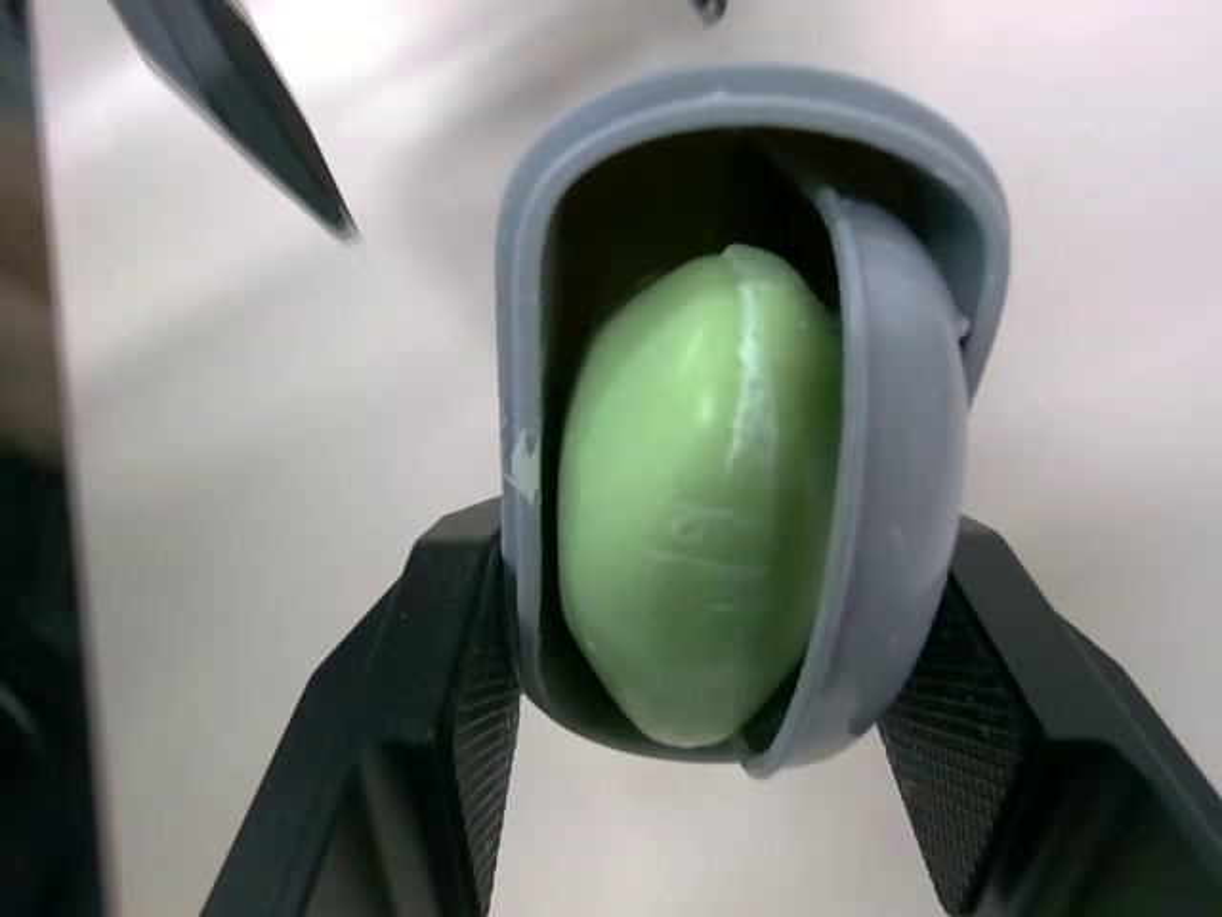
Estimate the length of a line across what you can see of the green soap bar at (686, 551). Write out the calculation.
Real size ≈ 4.4 cm
Endpoints: (663, 743), (725, 248)
Size in pixels = sqrt((725 - 663)^2 + (743 - 248)^2) = 499 px
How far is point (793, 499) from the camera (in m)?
0.057
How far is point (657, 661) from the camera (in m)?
0.063
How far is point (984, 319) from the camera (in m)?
0.068
